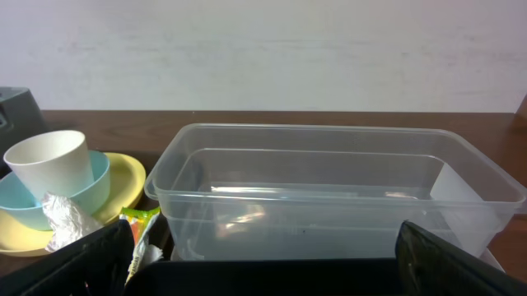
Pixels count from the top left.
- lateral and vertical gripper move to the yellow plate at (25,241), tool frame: left by 260 millimetres and down by 144 millimetres
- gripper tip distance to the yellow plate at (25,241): 332 millimetres
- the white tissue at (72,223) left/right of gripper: left
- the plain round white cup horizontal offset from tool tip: left by 223 millimetres
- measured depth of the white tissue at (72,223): 247 millimetres
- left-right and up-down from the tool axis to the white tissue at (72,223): left by 177 millimetres and down by 97 millimetres
